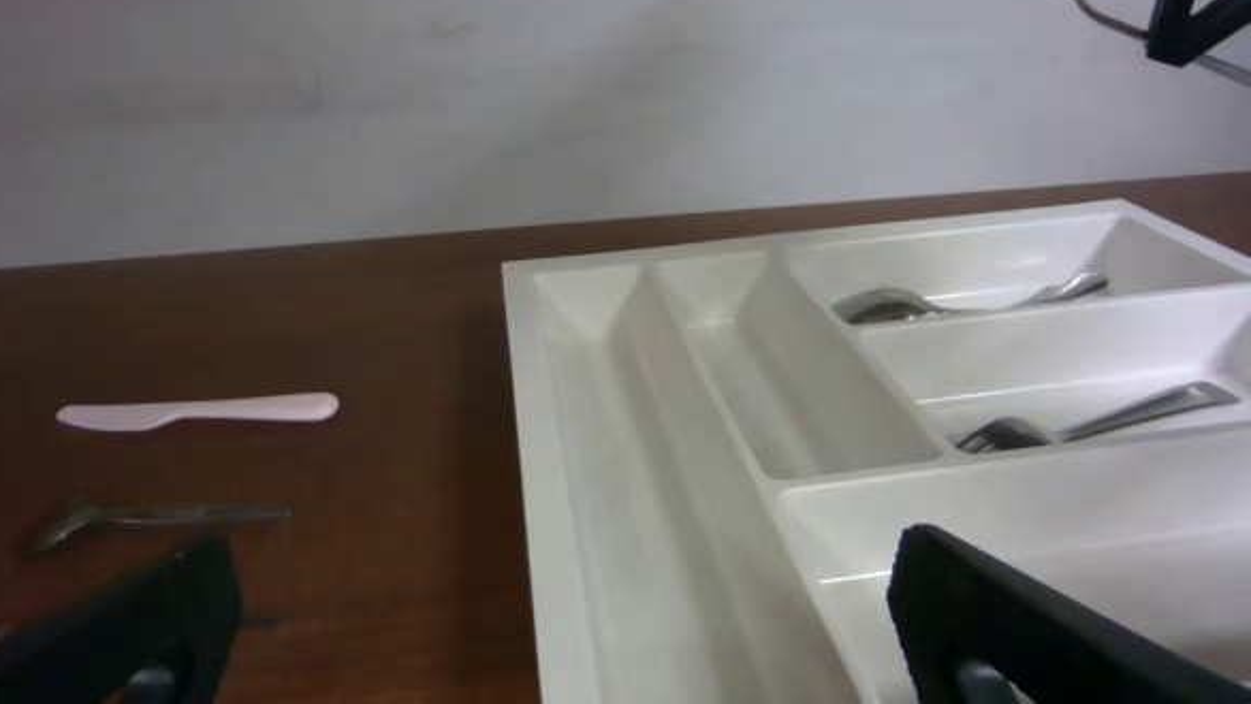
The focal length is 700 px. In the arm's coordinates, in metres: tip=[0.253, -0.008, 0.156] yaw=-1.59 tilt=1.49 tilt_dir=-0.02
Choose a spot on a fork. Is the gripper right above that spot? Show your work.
Fork: at (1010, 434)
Where the gripper would land: below the image
Error right in the image ≈ 0.213 m
Error up in the image ≈ 0.201 m
Image right, in the arm's axes = (cos(yaw), sin(yaw)) = (cos(-1.59), sin(-1.59)) = (-0.019, -1.000)
Image up, in the arm's axes = (-sin(yaw), cos(yaw)) = (1.000, -0.019)
Move = error right × image right + error up × image up = 0.213 × (-0.019, -1.000) + 0.201 × (1.000, -0.019) = (0.197, -0.217) m
Target = tip + move = (0.253, -0.008) + (0.197, -0.217) = (0.450, -0.225) m
Length of the move = √(0.197² + (-0.217)²) = 0.293 m
Lined up (within 0.02 m)? 0.293 ≥ 0.02, so no
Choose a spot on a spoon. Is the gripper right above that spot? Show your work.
Spoon: at (882, 306)
Where the gripper would land: below the image
Error right in the image ≈ 0.198 m
Error up in the image ≈ 0.327 m
Image right, in the arm's axes = (cos(yaw), sin(yaw)) = (cos(-1.59), sin(-1.59)) = (-0.019, -1.000)
Image up, in the arm's axes = (-sin(yaw), cos(yaw)) = (1.000, -0.019)
Move = error right × image right + error up × image up = 0.198 × (-0.019, -1.000) + 0.327 × (1.000, -0.019) = (0.323, -0.204) m
Target = tip + move = (0.253, -0.008) + (0.323, -0.204) = (0.576, -0.212) m
Length of the move = √(0.323² + (-0.204)²) = 0.382 m
Lined up (within 0.02 m)? 0.382 ≥ 0.02, so no
